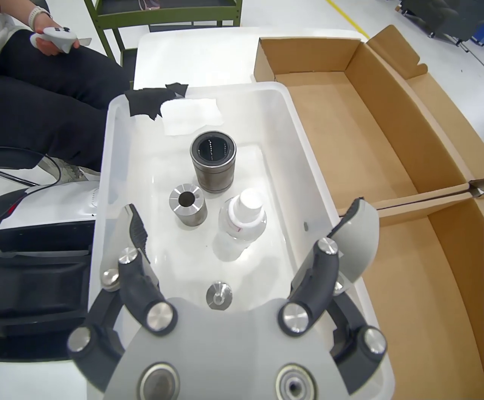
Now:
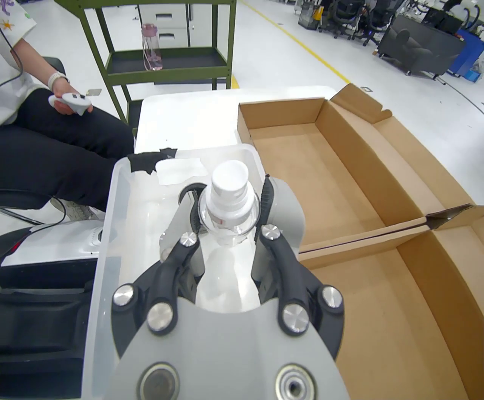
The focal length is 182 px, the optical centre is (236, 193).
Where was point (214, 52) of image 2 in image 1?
out of view
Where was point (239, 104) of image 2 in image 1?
[260, 39]
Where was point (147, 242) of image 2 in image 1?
[154, 202]
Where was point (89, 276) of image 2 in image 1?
[93, 238]
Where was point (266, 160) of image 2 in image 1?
hidden
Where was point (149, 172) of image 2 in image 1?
[152, 117]
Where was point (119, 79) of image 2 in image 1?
[110, 21]
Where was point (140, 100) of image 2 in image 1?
[135, 49]
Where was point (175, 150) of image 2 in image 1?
[186, 86]
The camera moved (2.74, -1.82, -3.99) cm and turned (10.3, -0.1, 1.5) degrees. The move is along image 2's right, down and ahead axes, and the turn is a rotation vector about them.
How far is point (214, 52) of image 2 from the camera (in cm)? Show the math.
Same point in image 1: out of view, so can't triangulate
Depth by eye ≈ 113.5 cm
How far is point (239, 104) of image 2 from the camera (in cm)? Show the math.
Same point in image 1: (260, 39)
Lens distortion: too large to triangulate
Depth by eye ≈ 37.4 cm
